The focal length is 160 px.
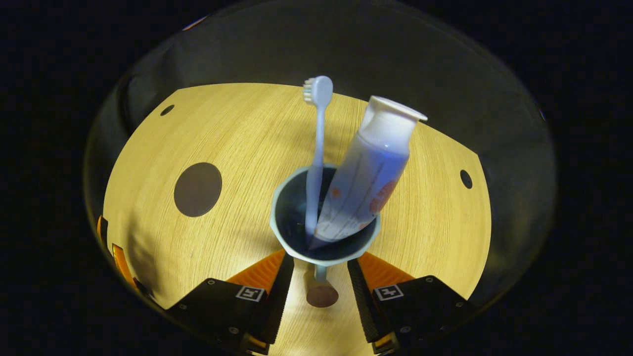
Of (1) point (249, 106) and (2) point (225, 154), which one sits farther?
(1) point (249, 106)

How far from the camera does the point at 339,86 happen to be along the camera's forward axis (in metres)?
0.27

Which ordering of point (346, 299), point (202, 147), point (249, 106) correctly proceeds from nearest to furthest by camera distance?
point (346, 299) → point (202, 147) → point (249, 106)

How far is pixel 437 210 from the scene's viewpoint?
19.4 centimetres

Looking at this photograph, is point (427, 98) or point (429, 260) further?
point (427, 98)

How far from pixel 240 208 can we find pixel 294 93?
267 millimetres

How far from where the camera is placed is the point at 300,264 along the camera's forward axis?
5.83 inches

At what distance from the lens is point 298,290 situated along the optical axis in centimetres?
13.4

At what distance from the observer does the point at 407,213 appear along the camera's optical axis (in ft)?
0.61

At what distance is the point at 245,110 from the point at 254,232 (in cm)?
23.7

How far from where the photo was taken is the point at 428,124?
0.28 metres

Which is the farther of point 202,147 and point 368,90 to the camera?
point 368,90

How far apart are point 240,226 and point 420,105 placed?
40.2 centimetres

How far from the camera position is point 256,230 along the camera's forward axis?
157 mm

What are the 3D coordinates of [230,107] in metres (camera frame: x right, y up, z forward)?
(-0.170, 0.165, 0.241)

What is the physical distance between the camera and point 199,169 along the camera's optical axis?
17.9cm

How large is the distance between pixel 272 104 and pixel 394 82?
0.24 m

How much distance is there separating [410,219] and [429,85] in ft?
0.93

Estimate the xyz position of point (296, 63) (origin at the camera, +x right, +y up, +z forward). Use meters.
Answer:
(-0.042, 0.274, 0.231)

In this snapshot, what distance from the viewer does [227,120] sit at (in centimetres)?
22.4

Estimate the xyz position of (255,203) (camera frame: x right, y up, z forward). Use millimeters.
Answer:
(-71, -28, 170)

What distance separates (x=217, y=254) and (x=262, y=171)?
0.13 m

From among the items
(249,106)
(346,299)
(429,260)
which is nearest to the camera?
(346,299)
